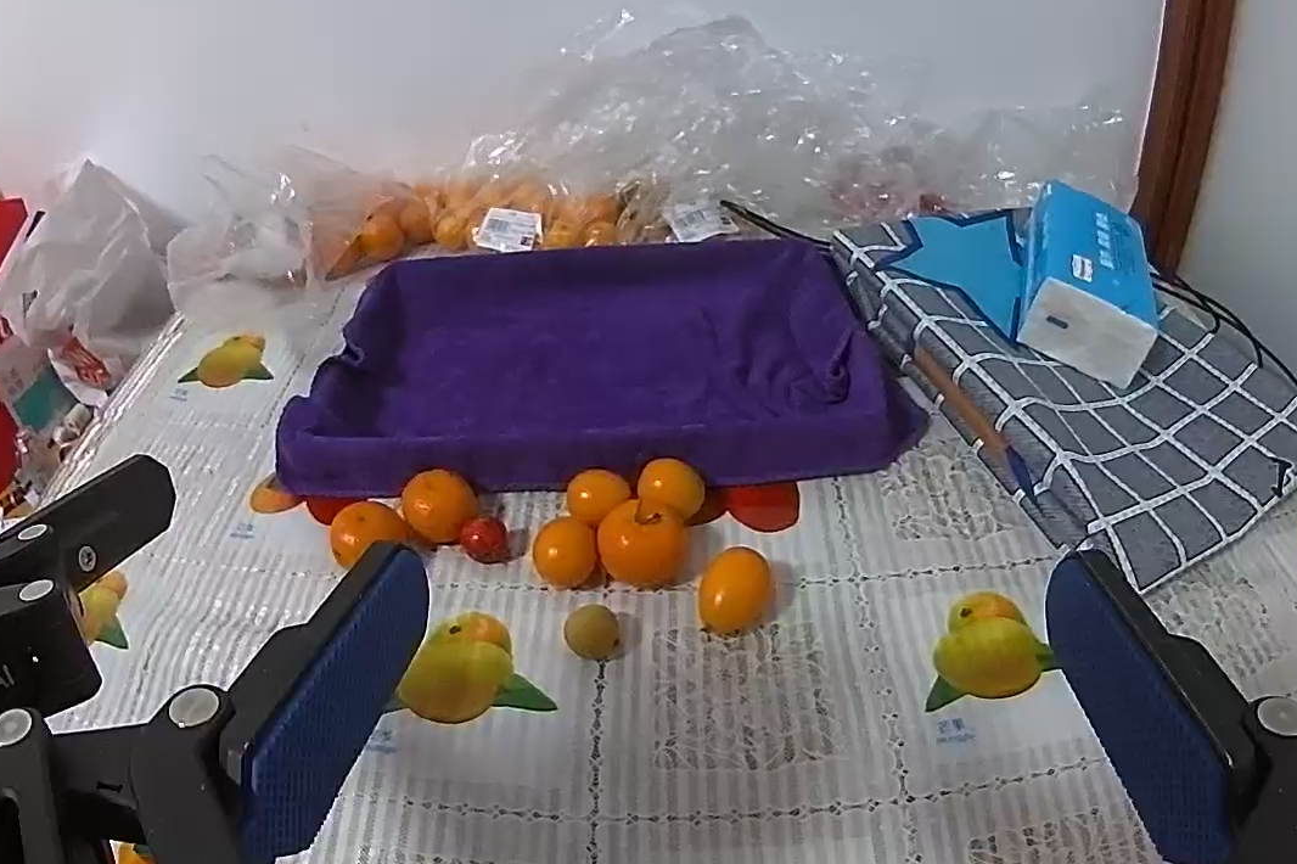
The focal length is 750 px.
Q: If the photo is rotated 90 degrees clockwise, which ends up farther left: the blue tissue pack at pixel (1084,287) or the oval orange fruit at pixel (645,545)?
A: The oval orange fruit.
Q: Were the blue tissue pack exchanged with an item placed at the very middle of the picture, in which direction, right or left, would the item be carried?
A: Right.
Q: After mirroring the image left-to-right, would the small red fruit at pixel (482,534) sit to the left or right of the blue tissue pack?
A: Right.
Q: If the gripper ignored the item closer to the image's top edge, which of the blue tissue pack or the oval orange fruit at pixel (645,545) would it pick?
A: The oval orange fruit.
